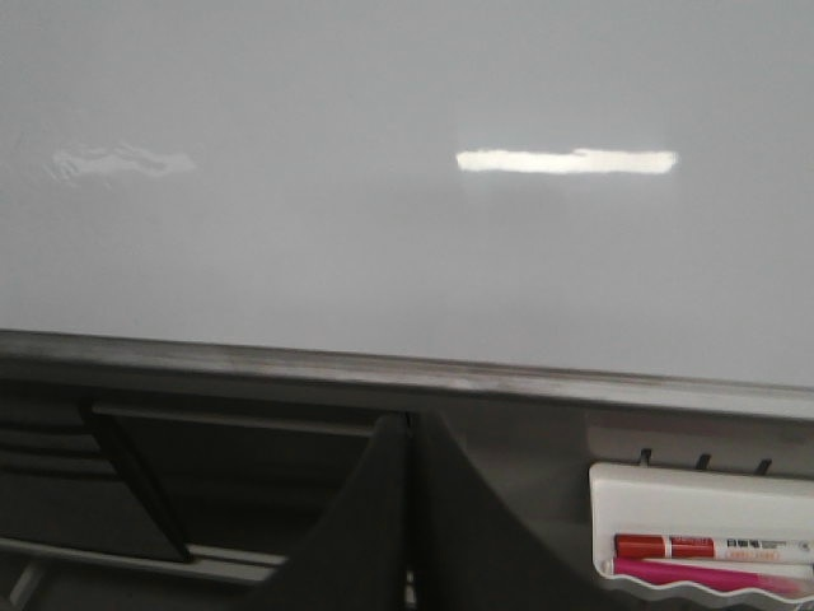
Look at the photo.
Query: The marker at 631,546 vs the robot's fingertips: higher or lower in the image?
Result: Lower.
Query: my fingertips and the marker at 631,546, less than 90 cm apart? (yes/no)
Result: Yes.
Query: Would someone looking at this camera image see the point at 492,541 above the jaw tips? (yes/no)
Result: No.
